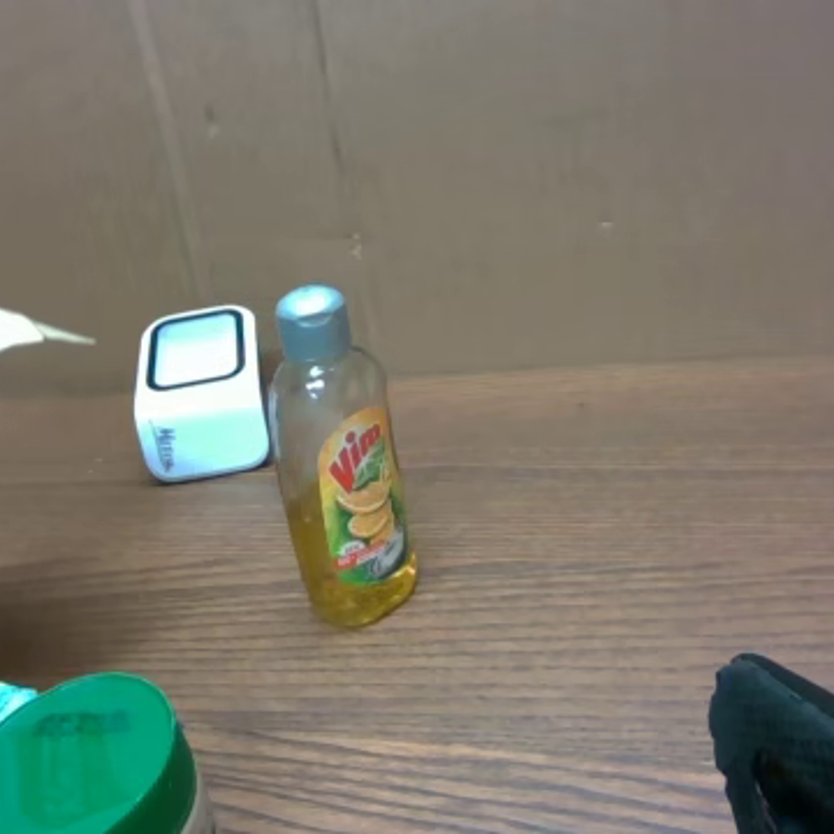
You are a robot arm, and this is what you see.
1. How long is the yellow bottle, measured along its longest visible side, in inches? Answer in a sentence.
It's 6.5 in long.
